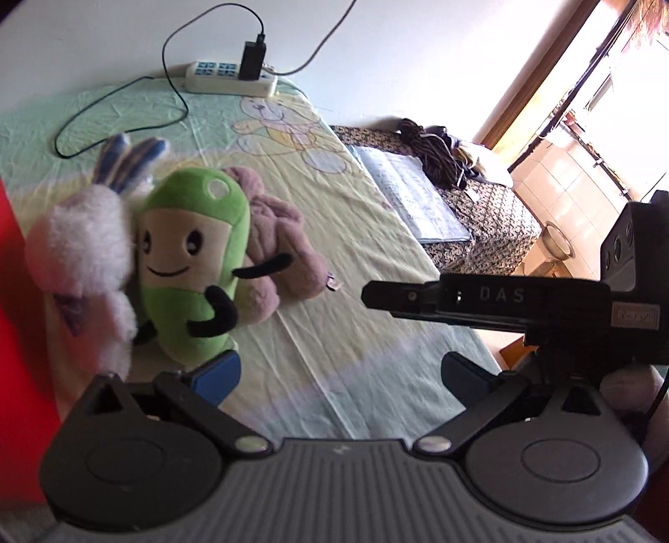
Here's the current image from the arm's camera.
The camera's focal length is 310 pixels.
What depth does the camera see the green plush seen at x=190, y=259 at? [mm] Along the camera's viewing axis, the green plush seen at x=190, y=259 is 163 millimetres out.
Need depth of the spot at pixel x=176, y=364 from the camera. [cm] The spot at pixel x=176, y=364 lies at roughly 20.2 centimetres from the camera.
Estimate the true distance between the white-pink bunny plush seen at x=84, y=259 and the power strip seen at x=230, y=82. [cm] Taking depth into account, the white-pink bunny plush seen at x=84, y=259 and the power strip seen at x=230, y=82 are 45.4 centimetres apart.
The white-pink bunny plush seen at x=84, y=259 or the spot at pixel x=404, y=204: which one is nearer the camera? Of the white-pink bunny plush seen at x=84, y=259 and the spot at pixel x=404, y=204, the shallower in depth is the white-pink bunny plush seen at x=84, y=259.
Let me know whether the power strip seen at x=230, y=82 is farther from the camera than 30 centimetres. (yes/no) yes
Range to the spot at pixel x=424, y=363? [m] Relative to the camera, the spot at pixel x=424, y=363 sits at a depth of 0.290 metres.
